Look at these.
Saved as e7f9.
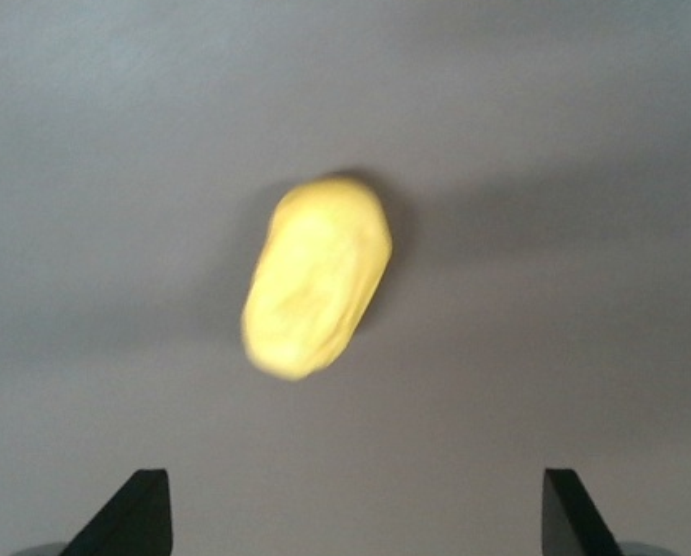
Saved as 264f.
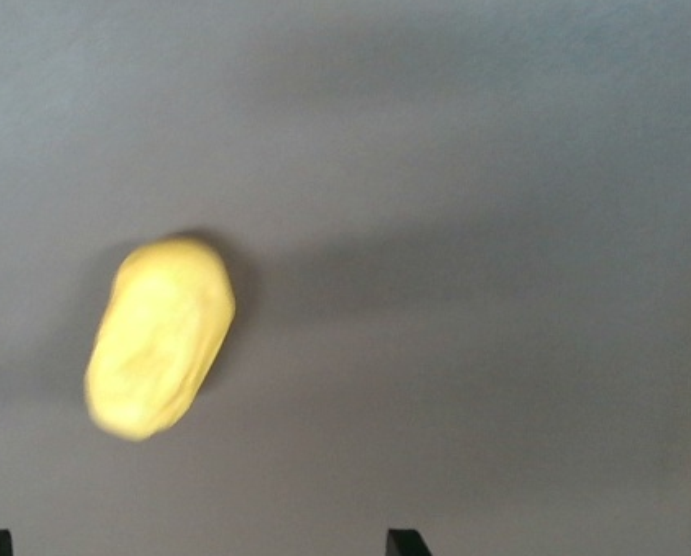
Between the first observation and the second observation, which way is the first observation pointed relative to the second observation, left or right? left
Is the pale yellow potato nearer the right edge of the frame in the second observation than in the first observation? no
